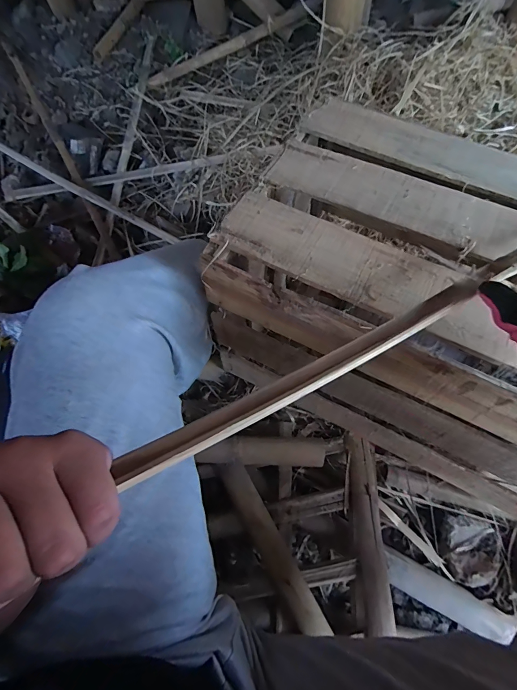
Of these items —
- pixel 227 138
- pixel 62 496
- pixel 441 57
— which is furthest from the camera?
pixel 227 138

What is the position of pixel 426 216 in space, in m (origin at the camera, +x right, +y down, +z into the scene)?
(0.201, -0.154, 0.418)

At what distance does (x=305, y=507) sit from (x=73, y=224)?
837 millimetres

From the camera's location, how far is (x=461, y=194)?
438 millimetres

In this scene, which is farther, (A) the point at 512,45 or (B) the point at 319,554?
(A) the point at 512,45

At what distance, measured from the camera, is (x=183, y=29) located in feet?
3.73

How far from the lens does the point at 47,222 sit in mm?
917

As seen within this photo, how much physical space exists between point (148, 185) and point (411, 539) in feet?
3.27

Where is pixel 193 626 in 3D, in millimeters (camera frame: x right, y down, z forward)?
(-68, 297, 387)

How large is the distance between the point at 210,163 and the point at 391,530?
36.79 inches

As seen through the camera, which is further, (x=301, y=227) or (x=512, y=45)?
(x=512, y=45)

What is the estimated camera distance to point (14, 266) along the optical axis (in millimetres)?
748

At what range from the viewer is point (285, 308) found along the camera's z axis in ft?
1.33

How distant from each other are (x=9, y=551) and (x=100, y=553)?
206 mm

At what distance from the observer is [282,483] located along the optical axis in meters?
0.64

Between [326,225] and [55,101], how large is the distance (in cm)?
109.1

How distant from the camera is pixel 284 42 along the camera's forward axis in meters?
1.12

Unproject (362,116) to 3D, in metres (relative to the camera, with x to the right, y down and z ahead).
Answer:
(0.152, -0.335, 0.509)

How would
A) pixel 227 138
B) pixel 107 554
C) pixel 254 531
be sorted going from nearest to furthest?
pixel 107 554
pixel 254 531
pixel 227 138

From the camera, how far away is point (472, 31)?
2.525 feet

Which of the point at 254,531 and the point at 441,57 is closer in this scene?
the point at 254,531

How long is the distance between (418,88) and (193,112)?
0.62 metres

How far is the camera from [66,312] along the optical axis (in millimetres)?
295
